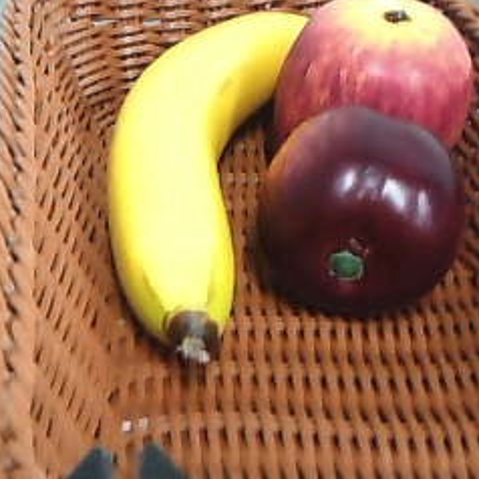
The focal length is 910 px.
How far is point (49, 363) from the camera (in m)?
0.226
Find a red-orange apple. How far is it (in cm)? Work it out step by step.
Location: (377, 63)
Endpoints: (285, 62), (471, 74)
Apparent size = sqrt((471 - 285)^2 + (74 - 62)^2) = 186 px
Actual size ≈ 6.5 cm
Depth = focal length * actual size / apparent size = 910 * 6.5 / 186 = 31.8 cm
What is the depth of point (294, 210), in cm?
27.9
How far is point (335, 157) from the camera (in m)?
0.275
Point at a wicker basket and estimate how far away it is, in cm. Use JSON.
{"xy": [71, 355], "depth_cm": 24.3}
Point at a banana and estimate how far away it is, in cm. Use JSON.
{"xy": [182, 174], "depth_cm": 28.8}
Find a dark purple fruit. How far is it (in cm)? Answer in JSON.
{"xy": [359, 208], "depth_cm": 27.0}
